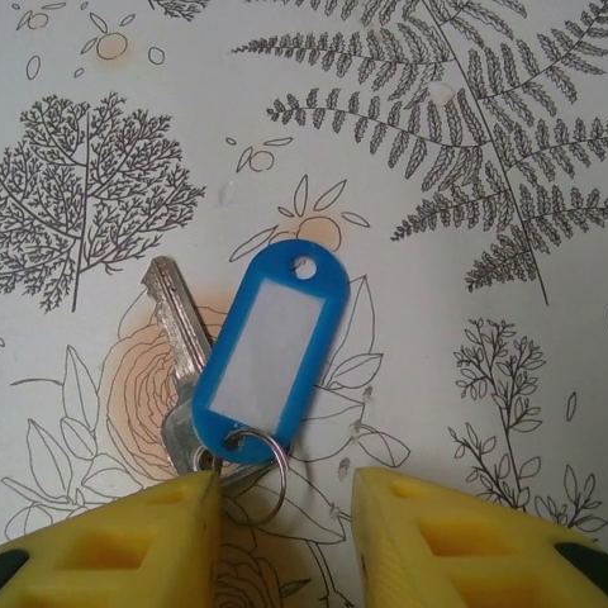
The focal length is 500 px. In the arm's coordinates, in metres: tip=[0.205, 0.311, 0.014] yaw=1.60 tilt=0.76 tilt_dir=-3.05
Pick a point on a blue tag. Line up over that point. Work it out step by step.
Blue tag: at (272, 346)
Spot straight below the gripper: (289, 491)
Gap right in the image ≈ -0.003 m
Gap up in the image ≈ 0.028 m
Image right, in the arm's axes = (cos(yaw), sin(yaw)) = (cos(1.60), sin(1.60)) = (-0.029, 1.000)
Image up, in the arm's axes = (-sin(yaw), cos(yaw)) = (-1.000, -0.029)
Move = gap right * image right + gap up * image up = -0.003 * (-0.029, 1.000) + 0.028 * (-1.000, -0.029) = (-0.028, -0.004) m
Target = tip + move = (0.205, 0.311) + (-0.028, -0.004) = (0.177, 0.307) m
Distance to move = sqrt((-0.028)^2 + (-0.004)^2) = 0.028 m
Lined up already (within 0.02 m)? 0.028 >= 0.02, so no
